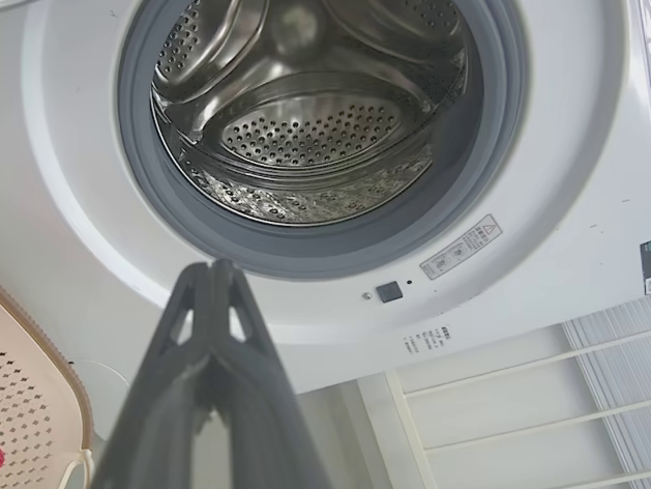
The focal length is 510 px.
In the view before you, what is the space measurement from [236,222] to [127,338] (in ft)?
0.625

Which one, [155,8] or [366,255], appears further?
[366,255]

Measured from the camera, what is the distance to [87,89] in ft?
1.388

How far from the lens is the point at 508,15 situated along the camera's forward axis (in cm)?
42.1

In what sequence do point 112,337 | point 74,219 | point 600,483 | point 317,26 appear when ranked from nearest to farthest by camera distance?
point 74,219 < point 112,337 < point 317,26 < point 600,483

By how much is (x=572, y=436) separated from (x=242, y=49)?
1.846m

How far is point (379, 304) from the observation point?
0.576 meters

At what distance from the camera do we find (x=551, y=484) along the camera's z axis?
77.86 inches

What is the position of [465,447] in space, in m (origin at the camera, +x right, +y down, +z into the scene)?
(0.518, 0.773, 2.073)

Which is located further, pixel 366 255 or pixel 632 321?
pixel 632 321

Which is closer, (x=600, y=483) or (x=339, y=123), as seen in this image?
(x=339, y=123)

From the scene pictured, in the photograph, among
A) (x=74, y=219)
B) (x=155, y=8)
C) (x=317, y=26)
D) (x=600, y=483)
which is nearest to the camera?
(x=155, y=8)

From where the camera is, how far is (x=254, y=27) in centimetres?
76.0

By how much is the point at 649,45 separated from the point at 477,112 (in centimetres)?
12.6

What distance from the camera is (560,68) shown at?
1.450 ft

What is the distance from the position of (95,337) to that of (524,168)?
48.1 centimetres

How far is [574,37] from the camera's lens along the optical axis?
1.407 ft

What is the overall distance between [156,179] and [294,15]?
0.417 metres

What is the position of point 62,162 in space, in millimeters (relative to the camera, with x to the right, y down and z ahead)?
(-252, -80, 455)

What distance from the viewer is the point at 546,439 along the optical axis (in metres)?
2.007

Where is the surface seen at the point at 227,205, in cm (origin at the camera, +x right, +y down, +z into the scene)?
(-10.7, -4.2, 54.7)

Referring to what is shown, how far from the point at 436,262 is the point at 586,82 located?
0.666 ft

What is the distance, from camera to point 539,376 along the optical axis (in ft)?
6.712
